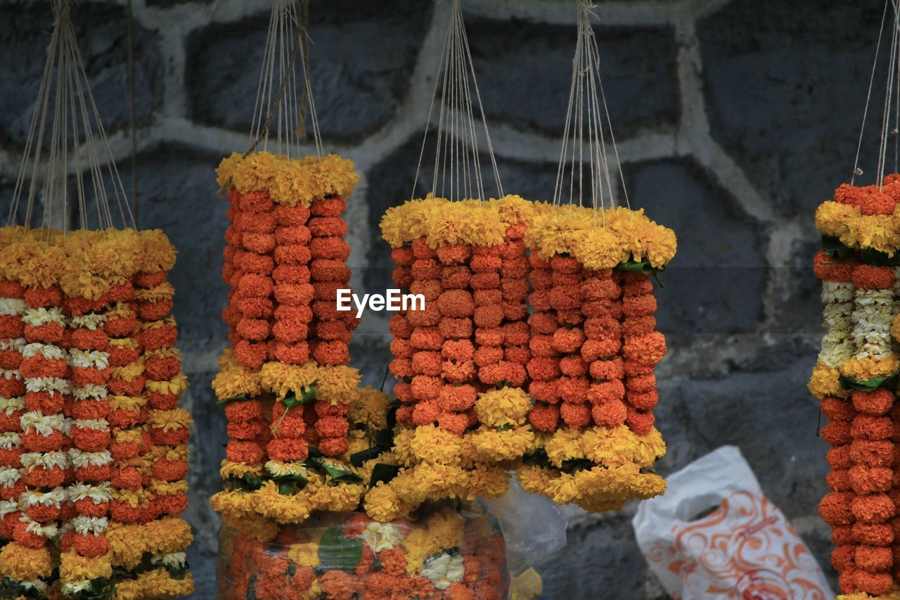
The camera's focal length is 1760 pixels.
the strand of flowers near <164, 404>, width
Answer in a sentence.
The strand of flowers near <164, 404> has a width of 0.05 m.
What's the span of the cluster of yellow blooms near <288, 176> along its longest direction? Answer in a sentence.
Along its longest axis, the cluster of yellow blooms near <288, 176> measures 0.21 m.
Before I do anything, I need to know how wide the hanging flower garland near <594, 355> is. Answer in a sentence.
The physical width of the hanging flower garland near <594, 355> comes out to 0.18 m.
From the camera, how far is the cluster of yellow blooms near <288, 176>? Answer in a sentence.
The cluster of yellow blooms near <288, 176> sits 2.57 m from the camera.
Say the depth of the strand of flowers near <164, 404>. Answer in a sentence.
The z-distance from the camera to the strand of flowers near <164, 404> is 2.69 m.
How much length does the hanging flower garland near <594, 355> have? Answer in a sentence.
The longest measurement of the hanging flower garland near <594, 355> is around 0.42 m.
